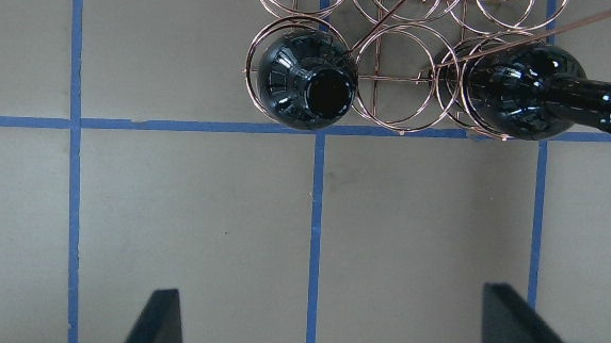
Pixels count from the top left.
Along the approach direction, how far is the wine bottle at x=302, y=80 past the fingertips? 112 mm.
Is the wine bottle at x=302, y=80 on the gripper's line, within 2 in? No.
